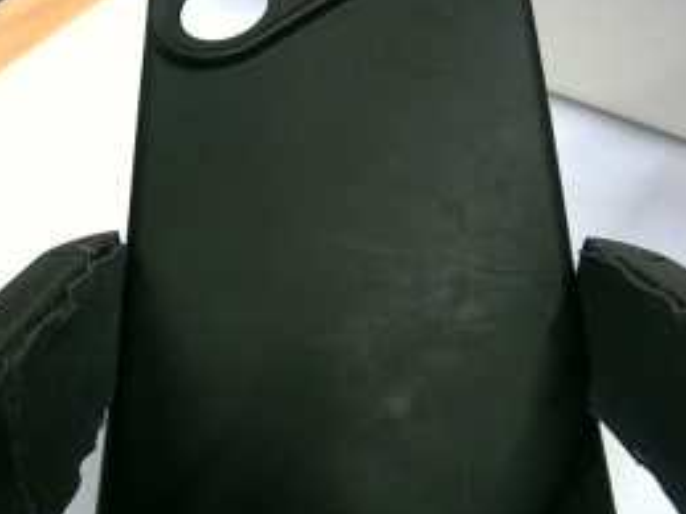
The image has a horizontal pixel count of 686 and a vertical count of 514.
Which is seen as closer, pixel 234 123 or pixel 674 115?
pixel 234 123

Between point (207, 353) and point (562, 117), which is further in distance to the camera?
point (562, 117)

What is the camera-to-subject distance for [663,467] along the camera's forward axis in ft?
0.234

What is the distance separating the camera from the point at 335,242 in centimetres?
8.5

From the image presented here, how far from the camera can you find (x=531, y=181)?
0.091 metres

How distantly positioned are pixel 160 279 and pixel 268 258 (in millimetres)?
17

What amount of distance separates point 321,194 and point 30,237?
0.215 meters

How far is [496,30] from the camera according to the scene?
10.0cm

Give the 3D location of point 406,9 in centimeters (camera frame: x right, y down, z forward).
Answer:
(1.1, -4.3, 10.0)

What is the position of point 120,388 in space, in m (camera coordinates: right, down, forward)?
(-0.032, 0.019, 0.080)

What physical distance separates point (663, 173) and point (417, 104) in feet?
0.703

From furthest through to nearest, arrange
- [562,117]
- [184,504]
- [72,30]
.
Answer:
[72,30], [562,117], [184,504]

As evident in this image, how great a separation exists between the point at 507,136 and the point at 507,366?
0.120ft

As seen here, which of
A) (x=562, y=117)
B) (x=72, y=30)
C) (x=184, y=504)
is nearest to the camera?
(x=184, y=504)

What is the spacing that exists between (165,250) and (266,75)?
3.4 cm

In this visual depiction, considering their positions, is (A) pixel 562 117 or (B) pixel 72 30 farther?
(B) pixel 72 30

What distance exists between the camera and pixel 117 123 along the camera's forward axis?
11.38 inches

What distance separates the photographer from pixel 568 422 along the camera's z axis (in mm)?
82

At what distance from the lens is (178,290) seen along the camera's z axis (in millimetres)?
83

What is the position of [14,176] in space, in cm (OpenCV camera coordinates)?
(-16.3, -4.0, 27.0)

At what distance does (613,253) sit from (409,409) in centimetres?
3.5

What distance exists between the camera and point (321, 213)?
0.284 feet

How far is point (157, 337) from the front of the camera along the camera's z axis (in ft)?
0.267
